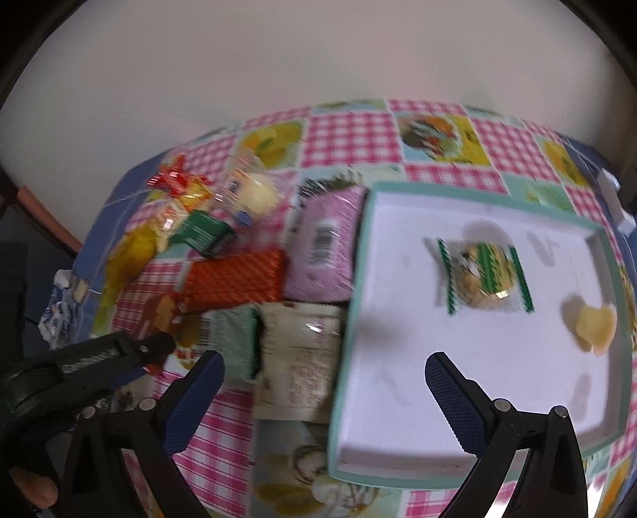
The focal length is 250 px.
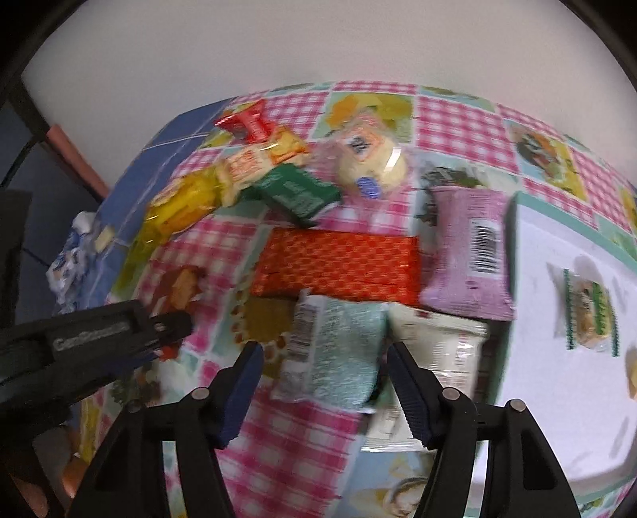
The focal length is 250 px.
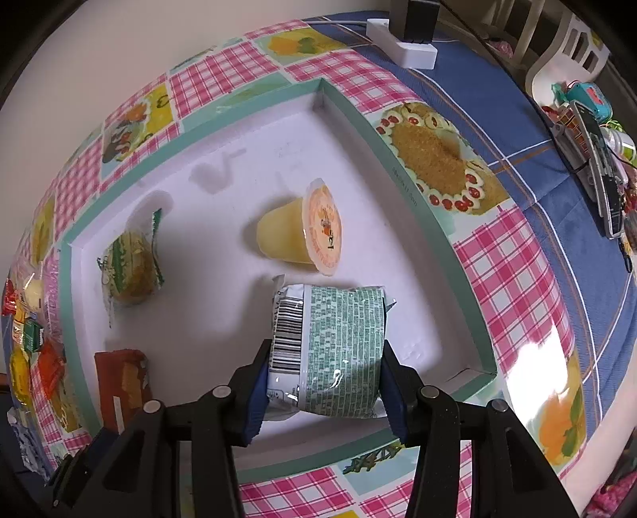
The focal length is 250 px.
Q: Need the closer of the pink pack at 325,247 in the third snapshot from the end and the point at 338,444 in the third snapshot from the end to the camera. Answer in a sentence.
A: The point at 338,444 in the third snapshot from the end sits closer.
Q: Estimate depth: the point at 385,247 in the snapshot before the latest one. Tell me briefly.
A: Close to 6.5 inches.
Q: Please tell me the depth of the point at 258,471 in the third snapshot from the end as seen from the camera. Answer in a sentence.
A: That's 5.7 inches.
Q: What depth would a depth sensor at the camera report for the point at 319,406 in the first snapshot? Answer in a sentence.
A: I'd estimate 5.9 inches.
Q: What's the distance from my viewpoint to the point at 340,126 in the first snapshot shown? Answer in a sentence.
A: I'd say 11.6 inches.
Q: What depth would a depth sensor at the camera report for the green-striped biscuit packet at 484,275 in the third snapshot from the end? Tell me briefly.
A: Maybe 6.0 inches.
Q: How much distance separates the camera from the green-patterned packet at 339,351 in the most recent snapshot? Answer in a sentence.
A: It's about 3.9 inches away.
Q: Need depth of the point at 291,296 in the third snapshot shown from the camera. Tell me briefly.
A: About 4.2 inches from the camera.
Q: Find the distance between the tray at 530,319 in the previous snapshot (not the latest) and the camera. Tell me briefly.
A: Approximately 5.1 inches.
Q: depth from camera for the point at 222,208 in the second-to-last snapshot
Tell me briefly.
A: 9.1 inches from the camera.
